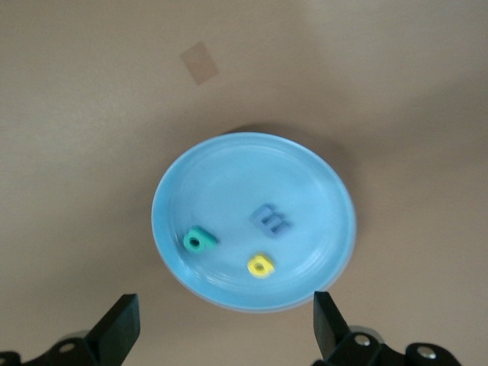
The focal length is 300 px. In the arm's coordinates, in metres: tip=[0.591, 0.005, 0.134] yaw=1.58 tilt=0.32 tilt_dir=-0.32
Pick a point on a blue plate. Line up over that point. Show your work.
Blue plate: at (258, 194)
Where the gripper would land: (250, 194)
Error right in the picture ≈ 0.008 m
Error up in the picture ≈ 0.000 m
Picture right, in the arm's axes = (cos(yaw), sin(yaw)) = (cos(1.58), sin(1.58)) = (-0.009, 1.000)
Picture up, in the arm's axes = (-sin(yaw), cos(yaw)) = (-1.000, -0.009)
Move = error right × picture right + error up × picture up = 0.008 × (-0.009, 1.000) + 0.000 × (-1.000, -0.009) = (0.000, 0.008) m
Goal = tip + move = (0.591, 0.005) + (0.000, 0.008) = (0.591, 0.013) m
Distance to move = √(0.000² + 0.008²) = 0.008 m
Lined up to begin with (within 0.02 m)? 0.008 < 0.02, so yes
